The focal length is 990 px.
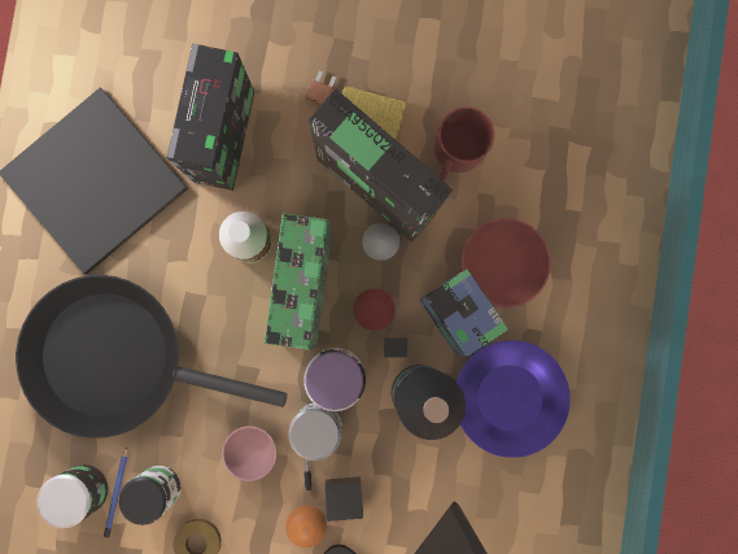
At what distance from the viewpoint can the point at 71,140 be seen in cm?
149.6

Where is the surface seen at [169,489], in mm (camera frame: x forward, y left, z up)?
(1403, 283, -301)

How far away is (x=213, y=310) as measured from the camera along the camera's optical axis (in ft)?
4.942

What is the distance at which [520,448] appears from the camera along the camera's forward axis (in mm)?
1484

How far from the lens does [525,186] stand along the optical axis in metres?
1.522

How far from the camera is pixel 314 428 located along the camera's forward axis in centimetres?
139.0

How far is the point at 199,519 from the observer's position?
1483mm

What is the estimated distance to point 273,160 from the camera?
1.519 metres

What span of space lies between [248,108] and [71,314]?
0.412 metres

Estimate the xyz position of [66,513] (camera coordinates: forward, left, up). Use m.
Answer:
(1.379, 0.421, -0.328)

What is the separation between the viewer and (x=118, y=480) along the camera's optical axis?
1.483 m

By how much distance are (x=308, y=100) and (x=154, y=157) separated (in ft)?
0.819

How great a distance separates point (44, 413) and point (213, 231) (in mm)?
365

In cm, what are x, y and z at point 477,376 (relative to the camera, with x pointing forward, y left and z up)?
(149.8, -16.5, -15.1)

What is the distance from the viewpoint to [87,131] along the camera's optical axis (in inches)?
58.94
